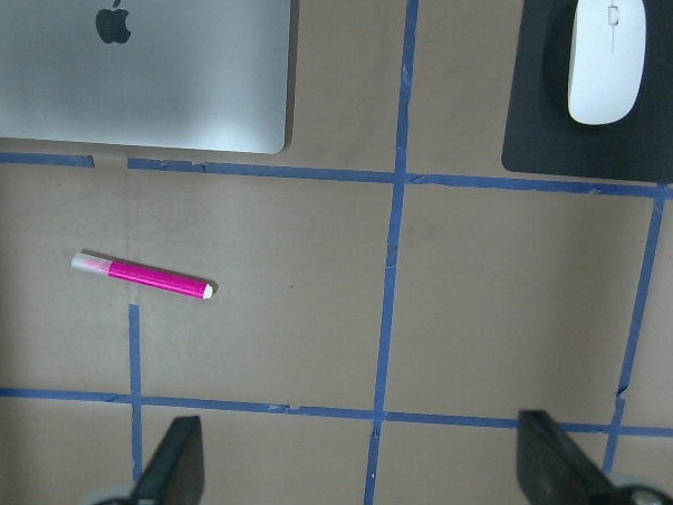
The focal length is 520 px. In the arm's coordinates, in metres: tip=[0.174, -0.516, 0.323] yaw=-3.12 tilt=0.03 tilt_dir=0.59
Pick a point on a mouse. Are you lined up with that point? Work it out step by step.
Mouse: at (607, 58)
Where the gripper would land: (342, 259)
Gap right in the image ≈ 0.216 m
Gap up in the image ≈ 0.165 m
Image right, in the arm's axes = (cos(yaw), sin(yaw)) = (cos(-3.12), sin(-3.12)) = (-1.000, -0.022)
Image up, in the arm's axes = (-sin(yaw), cos(yaw)) = (0.022, -1.000)
Move = gap right * image right + gap up * image up = 0.216 * (-1.000, -0.022) + 0.165 * (0.022, -1.000) = (-0.212, -0.170) m
Target = tip + move = (0.174, -0.516) + (-0.212, -0.170) = (-0.038, -0.686) m
Distance to move = sqrt((-0.212)^2 + (-0.170)^2) = 0.272 m
Lined up (within 0.02 m)? 0.272 >= 0.02, so no
